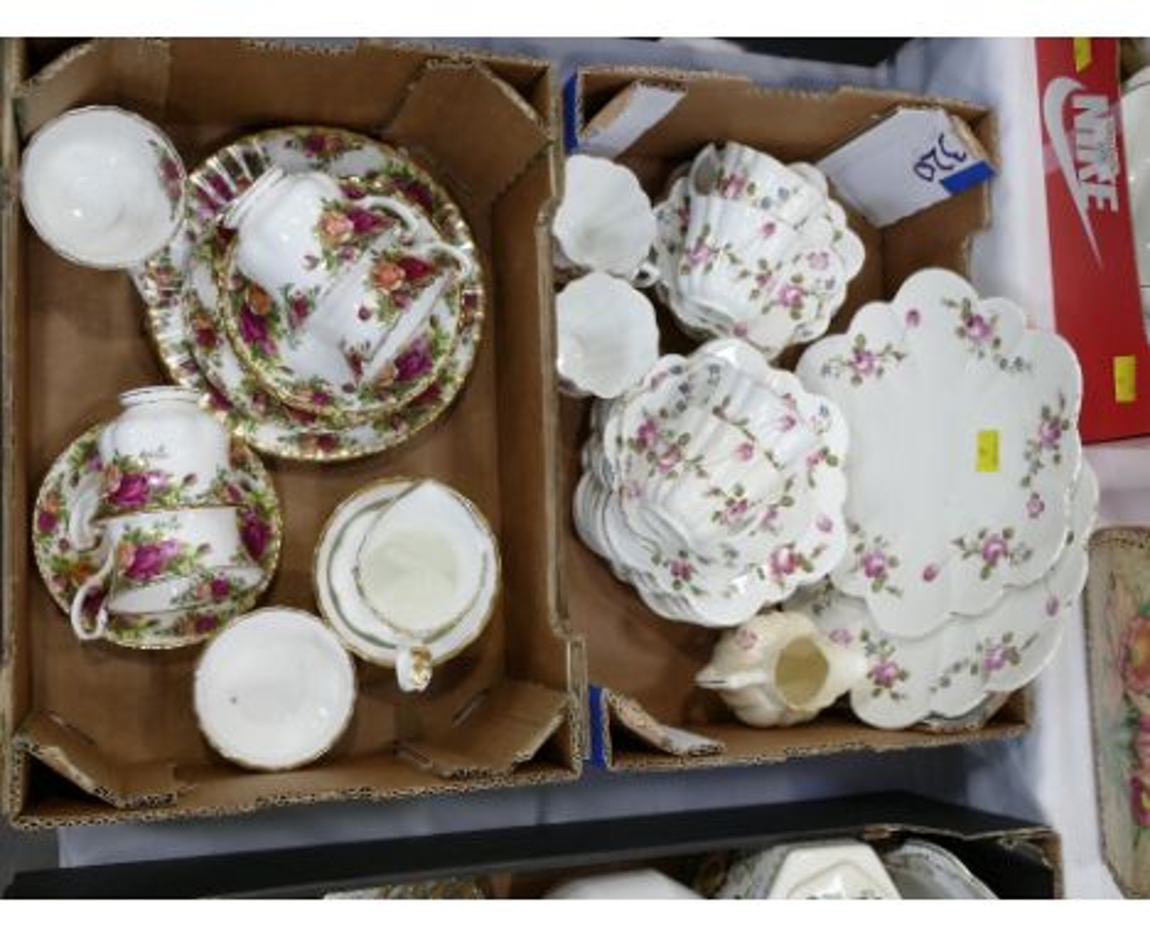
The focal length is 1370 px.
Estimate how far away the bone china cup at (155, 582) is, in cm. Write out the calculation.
Edges: (68, 614), (261, 566)
Physical size: about 16.0 cm
Size in pixels = sqrt((261 - 68)^2 + (614 - 566)^2) = 199 px
Depth = focal length * physical size / size in pixels = 1370 * 16.0 / 199 = 110.2 cm
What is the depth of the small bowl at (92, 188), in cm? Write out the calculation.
Edges: (18, 181), (185, 181)
Physical size: about 13.3 cm
Size in pixels = 185 - 18 = 167 px
Depth = focal length * physical size / size in pixels = 1370 * 13.3 / 167 = 109.1 cm
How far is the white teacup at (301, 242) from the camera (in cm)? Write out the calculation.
Edges: (244, 277), (339, 181)
Physical size: about 10.8 cm
Size in pixels = sqrt((339 - 244)^2 + (277 - 181)^2) = 135 px
Depth = focal length * physical size / size in pixels = 1370 * 10.8 / 135 = 109.6 cm
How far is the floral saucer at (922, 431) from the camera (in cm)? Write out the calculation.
Edges: (922, 269), (922, 636)
Physical size: about 36.5 cm
Size in pixels = 636 - 269 = 367 px
Depth = focal length * physical size / size in pixels = 1370 * 36.5 / 367 = 136.3 cm
